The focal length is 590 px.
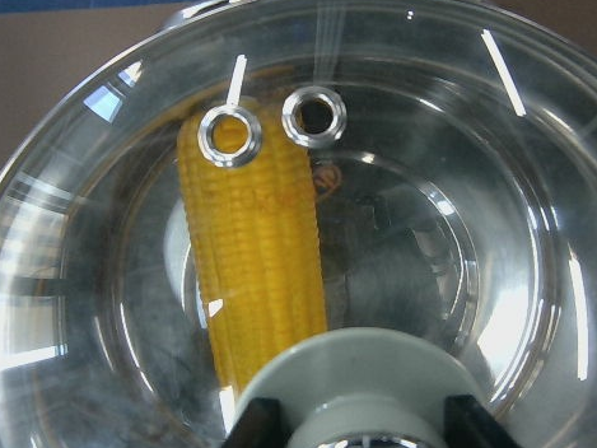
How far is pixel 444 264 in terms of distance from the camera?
27.2cm

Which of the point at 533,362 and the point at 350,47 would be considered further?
the point at 533,362

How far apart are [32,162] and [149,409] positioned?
4.52 inches

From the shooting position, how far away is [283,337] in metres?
0.218

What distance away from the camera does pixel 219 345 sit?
0.228 metres

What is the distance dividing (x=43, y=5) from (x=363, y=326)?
21.6cm

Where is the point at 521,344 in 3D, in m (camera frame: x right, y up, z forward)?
(0.098, -0.053, 0.257)

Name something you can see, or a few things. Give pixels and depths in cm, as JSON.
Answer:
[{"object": "corn", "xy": [262, 271], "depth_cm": 21.2}, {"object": "lid", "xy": [542, 222], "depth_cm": 23.6}]

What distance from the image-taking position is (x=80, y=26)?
28.3 centimetres

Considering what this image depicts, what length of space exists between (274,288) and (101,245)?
6.2 centimetres

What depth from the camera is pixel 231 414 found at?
0.191 metres

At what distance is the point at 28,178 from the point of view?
16.7cm

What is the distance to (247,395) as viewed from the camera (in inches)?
5.58

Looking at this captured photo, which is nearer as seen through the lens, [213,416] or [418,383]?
[418,383]

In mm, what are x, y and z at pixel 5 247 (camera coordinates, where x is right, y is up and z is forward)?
(-83, -7, 170)

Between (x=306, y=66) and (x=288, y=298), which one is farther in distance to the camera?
(x=288, y=298)

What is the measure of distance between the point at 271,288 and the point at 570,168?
113mm

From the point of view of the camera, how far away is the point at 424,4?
164mm
